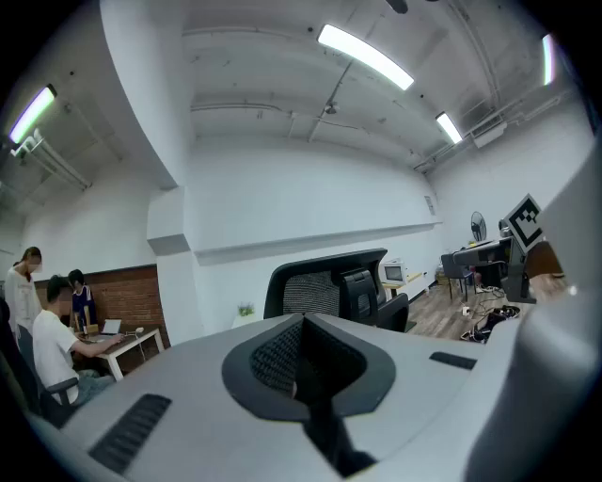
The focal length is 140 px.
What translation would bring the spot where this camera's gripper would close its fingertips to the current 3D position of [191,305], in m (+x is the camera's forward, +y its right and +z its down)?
(0.994, -1.086, 0.581)

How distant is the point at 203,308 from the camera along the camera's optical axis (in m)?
1.244

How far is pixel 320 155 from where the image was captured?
2.112 meters

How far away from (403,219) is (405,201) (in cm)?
52.4

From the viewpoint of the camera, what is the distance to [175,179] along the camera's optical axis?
107.8 centimetres

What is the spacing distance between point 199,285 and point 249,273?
0.564m

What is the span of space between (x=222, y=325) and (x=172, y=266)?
0.815 meters

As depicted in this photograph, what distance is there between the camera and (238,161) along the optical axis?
1.631m

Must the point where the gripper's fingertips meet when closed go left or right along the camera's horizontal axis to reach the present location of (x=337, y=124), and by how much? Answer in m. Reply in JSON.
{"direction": "right", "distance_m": 0.568}

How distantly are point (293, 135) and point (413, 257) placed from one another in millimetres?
3268

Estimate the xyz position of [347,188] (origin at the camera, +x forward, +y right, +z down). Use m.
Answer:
(2.125, 0.719, -0.823)

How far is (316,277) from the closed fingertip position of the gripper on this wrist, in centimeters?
17.1

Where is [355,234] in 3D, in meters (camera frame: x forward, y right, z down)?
(2.131, 0.822, -0.087)

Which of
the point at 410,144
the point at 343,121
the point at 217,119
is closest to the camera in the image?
the point at 217,119

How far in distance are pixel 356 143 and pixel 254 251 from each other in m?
2.731

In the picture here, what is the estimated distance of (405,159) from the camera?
2916 millimetres

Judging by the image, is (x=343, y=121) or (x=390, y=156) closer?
(x=343, y=121)

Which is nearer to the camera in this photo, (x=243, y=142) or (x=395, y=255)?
(x=243, y=142)

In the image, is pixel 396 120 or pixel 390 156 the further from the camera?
pixel 390 156

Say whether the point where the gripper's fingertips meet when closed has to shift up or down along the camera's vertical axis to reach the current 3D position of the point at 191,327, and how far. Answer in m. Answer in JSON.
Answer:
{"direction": "down", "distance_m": 0.796}

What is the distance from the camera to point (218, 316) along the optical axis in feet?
4.335

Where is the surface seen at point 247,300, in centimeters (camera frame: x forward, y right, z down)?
(146.7, -61.1, 67.8)

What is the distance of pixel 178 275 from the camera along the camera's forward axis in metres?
1.121

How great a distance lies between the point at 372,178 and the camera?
2431mm

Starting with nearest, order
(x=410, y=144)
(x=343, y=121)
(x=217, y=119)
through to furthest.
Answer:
(x=217, y=119) < (x=343, y=121) < (x=410, y=144)

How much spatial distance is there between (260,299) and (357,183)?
7.586 ft

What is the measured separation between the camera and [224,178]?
1.521m
